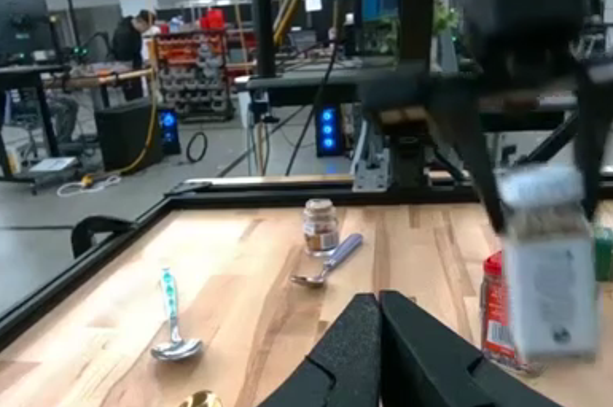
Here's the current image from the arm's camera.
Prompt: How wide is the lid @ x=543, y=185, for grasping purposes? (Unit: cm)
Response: 2 cm

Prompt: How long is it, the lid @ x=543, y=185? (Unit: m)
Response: 0.04 m

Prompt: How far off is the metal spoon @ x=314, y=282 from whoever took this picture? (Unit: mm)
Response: 517 mm

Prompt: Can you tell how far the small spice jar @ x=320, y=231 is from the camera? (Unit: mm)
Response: 596 mm

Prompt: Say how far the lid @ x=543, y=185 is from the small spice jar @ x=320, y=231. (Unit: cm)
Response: 35 cm

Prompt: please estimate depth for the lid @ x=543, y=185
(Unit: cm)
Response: 27 cm

